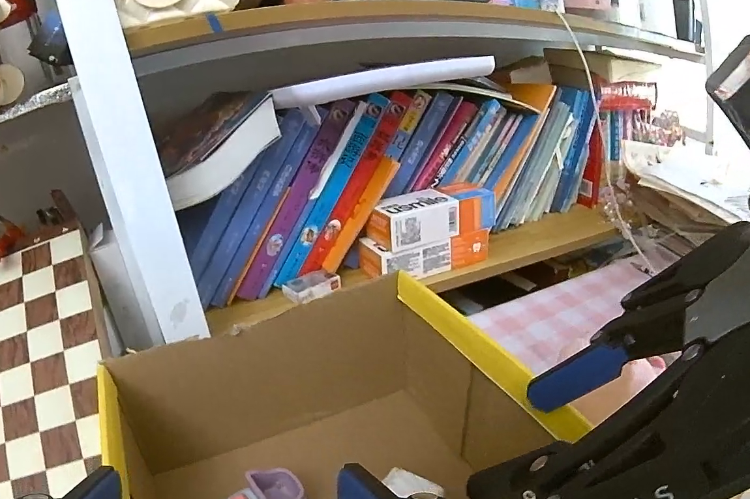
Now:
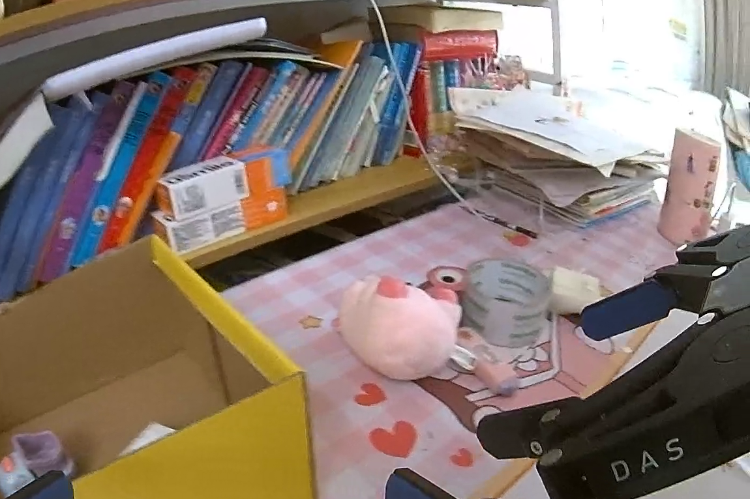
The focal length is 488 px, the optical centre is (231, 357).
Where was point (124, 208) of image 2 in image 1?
[333, 231]
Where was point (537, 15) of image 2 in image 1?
[692, 70]
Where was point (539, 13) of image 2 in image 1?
[695, 68]
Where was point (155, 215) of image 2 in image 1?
[365, 242]
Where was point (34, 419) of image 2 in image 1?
[242, 448]
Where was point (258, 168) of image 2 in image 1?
[469, 207]
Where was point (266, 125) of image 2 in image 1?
[469, 162]
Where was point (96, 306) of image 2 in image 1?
[334, 337]
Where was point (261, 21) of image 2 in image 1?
[490, 60]
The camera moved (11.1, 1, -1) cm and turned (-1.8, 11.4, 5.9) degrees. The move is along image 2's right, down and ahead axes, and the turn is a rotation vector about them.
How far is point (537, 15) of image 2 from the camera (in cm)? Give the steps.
Same point in image 1: (692, 70)
Lens distortion: too large to triangulate
Estimated depth ≈ 59.2 cm
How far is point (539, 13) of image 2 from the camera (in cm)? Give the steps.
Same point in image 1: (695, 68)
Lens distortion: too large to triangulate
Estimated depth ≈ 58.9 cm
